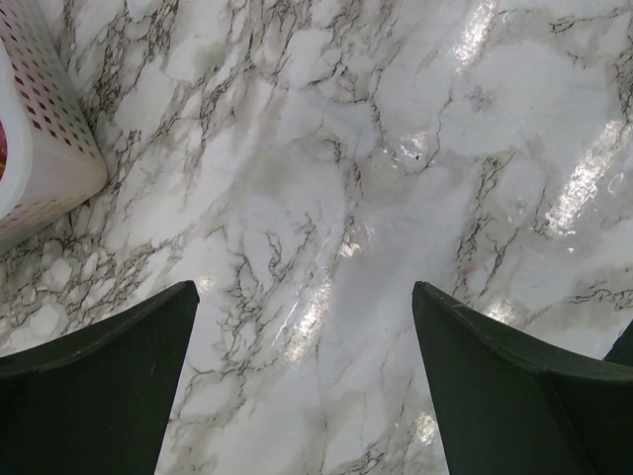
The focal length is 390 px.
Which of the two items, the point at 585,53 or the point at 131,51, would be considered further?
the point at 131,51

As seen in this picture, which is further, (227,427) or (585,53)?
(227,427)

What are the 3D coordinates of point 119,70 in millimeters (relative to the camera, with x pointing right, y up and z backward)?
(-159, 137, -306)

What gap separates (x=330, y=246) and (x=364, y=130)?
0.081 m

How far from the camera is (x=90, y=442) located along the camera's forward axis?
8.0cm

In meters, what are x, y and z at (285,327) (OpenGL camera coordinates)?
(-0.024, -0.060, -0.273)

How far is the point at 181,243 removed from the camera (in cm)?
29.2

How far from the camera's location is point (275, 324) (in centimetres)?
27.4

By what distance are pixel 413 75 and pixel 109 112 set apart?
23.7cm

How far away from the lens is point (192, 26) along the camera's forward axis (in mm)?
289

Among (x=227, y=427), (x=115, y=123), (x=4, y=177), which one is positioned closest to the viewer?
(x=4, y=177)

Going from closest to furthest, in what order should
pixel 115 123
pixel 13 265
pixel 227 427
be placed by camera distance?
1. pixel 227 427
2. pixel 115 123
3. pixel 13 265

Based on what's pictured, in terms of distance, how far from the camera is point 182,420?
29.4cm

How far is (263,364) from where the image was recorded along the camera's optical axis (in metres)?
0.277

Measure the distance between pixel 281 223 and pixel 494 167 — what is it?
0.143 meters

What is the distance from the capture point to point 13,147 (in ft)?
0.647

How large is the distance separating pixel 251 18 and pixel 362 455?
0.316m

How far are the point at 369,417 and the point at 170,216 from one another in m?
0.204

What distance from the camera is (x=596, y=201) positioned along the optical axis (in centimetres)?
22.5

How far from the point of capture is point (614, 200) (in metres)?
0.223

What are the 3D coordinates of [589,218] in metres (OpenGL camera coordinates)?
(0.160, 0.014, -0.226)

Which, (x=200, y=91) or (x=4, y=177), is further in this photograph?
(x=200, y=91)

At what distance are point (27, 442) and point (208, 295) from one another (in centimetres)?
22.8
